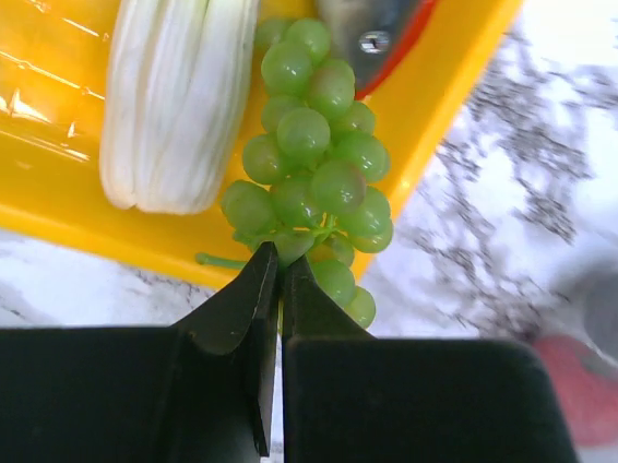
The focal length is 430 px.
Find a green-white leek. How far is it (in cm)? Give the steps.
Position in the image: (181, 70)
Endpoints: (109, 61), (249, 81)
Apparent span = √((249 − 109)² + (81 − 61)²) = 141 px
Physical span ≈ 5.7 cm
Depth = focal length × physical span / apparent span = 430 × 5.7 / 141 = 17.4 cm
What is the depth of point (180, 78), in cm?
17.3
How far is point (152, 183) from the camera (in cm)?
18.1
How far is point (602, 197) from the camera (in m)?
0.331
